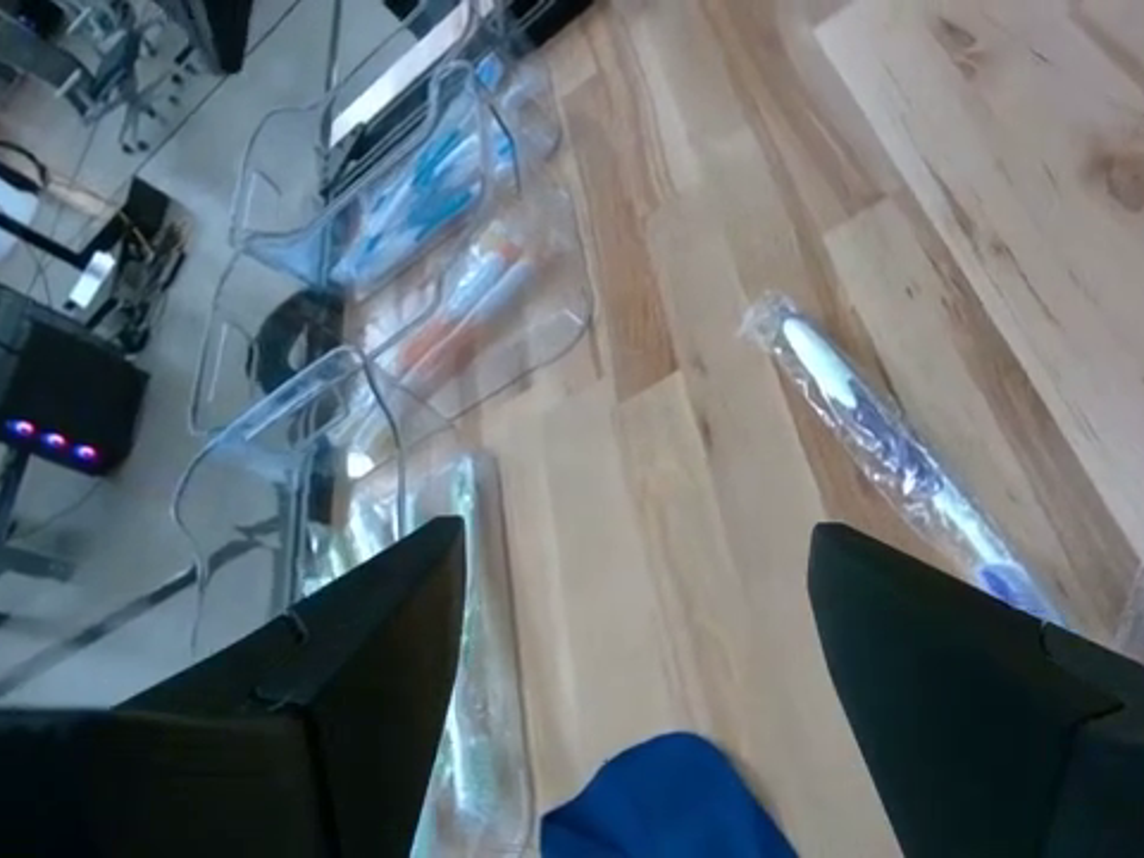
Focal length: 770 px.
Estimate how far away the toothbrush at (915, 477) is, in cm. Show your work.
Physical span ≈ 2.3 cm
Opposite edges: (889, 499), (935, 461)
Apparent span = √((935 - 889)² + (499 - 461)²) = 60 px
Depth = focal length · physical span / apparent span = 770 · 2.3 / 60 = 29.5 cm
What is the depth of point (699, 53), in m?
0.498
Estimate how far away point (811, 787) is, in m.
0.277
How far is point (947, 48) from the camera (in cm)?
37.6
